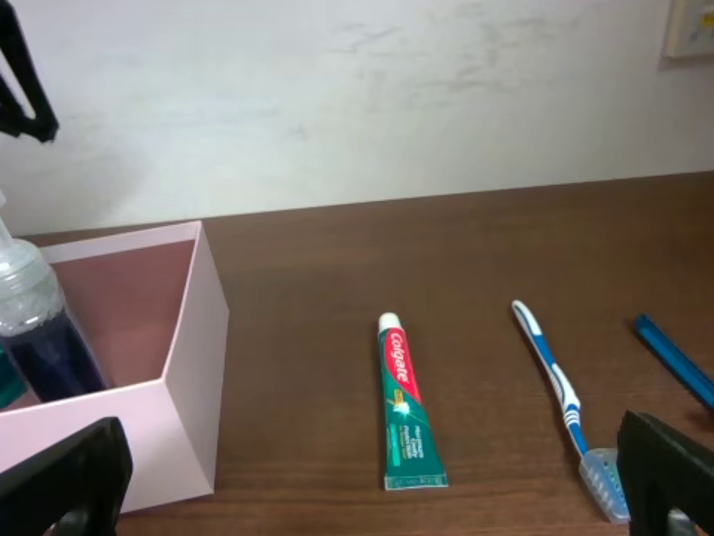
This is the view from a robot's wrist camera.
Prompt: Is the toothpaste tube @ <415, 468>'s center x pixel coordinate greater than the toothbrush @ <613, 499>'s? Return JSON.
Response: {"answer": "no"}

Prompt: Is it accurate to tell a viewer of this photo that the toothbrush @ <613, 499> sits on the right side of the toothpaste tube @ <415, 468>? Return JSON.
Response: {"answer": "yes"}

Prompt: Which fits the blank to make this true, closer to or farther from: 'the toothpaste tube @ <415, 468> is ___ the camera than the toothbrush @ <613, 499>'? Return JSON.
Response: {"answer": "farther from"}

